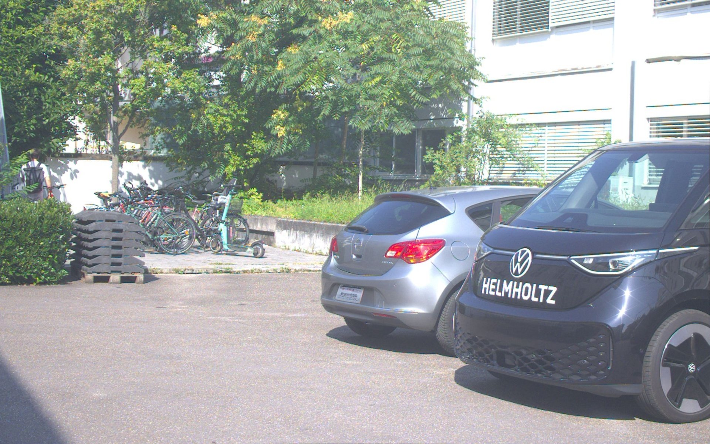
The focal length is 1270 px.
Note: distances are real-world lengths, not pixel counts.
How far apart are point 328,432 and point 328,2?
18855 mm

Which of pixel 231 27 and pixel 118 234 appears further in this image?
pixel 231 27

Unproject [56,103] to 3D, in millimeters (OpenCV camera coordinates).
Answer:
(-6845, -2605, 29250)

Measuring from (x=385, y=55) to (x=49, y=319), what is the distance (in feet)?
45.0

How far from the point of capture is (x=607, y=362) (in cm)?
791

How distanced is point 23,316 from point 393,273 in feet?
14.5

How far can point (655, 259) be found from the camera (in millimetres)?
7977

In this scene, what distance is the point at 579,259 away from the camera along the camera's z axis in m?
8.35

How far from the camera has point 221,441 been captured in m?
7.14

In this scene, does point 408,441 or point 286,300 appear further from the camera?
point 286,300

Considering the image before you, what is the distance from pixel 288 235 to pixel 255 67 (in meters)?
3.79

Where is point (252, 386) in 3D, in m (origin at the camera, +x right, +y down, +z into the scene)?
(-0.72, 1.21, 9.14)

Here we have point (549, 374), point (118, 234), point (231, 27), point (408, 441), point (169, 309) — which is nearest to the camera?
point (408, 441)

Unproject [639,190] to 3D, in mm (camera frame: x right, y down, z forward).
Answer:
(1964, -183, 8688)

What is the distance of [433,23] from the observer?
25504 mm

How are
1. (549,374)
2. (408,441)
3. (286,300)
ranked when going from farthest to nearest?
(286,300) → (549,374) → (408,441)

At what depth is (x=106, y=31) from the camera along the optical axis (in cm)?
2452

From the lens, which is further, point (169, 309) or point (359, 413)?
point (169, 309)

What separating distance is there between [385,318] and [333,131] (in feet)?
56.4

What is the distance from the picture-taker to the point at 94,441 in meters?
7.01

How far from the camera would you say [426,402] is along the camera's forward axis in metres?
8.80

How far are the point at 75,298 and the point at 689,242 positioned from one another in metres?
9.10

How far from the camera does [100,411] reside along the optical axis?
792 cm
